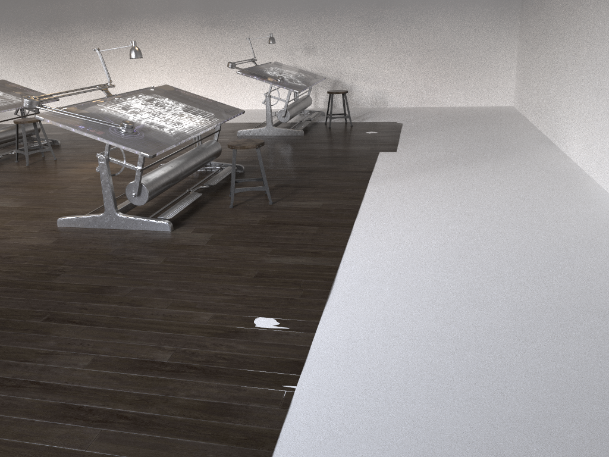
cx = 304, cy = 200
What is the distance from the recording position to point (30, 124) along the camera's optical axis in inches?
284

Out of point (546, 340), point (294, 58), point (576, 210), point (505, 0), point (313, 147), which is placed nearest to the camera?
point (546, 340)

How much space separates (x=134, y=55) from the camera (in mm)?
4605

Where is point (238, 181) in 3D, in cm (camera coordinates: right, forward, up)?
(-59, 473, 17)

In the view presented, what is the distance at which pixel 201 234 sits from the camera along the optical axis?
390 centimetres

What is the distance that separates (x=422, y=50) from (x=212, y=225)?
6464 mm

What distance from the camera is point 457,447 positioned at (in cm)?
183

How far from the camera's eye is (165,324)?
2.69 m

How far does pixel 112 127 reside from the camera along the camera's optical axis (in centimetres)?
394

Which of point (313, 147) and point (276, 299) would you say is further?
point (313, 147)

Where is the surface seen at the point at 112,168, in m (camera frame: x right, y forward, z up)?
(-2.18, 5.97, 0.37)

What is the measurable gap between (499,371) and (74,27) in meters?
10.7

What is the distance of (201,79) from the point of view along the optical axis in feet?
33.5

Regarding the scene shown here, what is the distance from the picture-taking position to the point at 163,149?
3824 millimetres

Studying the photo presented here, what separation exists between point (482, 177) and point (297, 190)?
70.2 inches

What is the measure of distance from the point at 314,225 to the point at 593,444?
2421 millimetres

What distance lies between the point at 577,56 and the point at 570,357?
4148 mm

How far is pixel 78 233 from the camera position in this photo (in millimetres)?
4026

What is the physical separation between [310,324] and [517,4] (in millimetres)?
7942

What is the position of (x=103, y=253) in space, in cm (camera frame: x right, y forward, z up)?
(-139, 363, -36)

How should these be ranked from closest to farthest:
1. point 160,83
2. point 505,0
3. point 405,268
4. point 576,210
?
point 405,268 → point 576,210 → point 505,0 → point 160,83

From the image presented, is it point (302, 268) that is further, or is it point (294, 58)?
point (294, 58)

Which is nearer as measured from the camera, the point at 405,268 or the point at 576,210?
the point at 405,268
